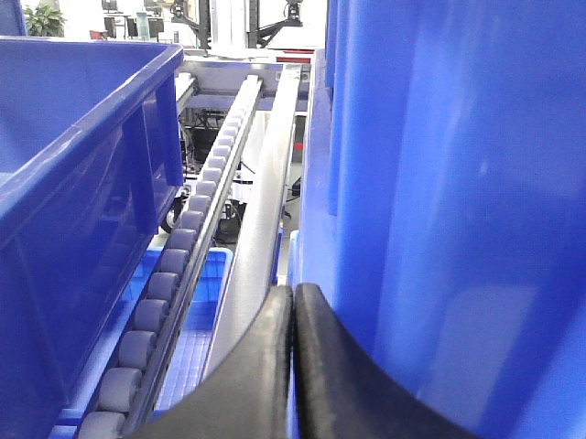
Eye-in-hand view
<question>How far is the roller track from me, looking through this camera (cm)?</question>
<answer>about 40.9 cm</answer>
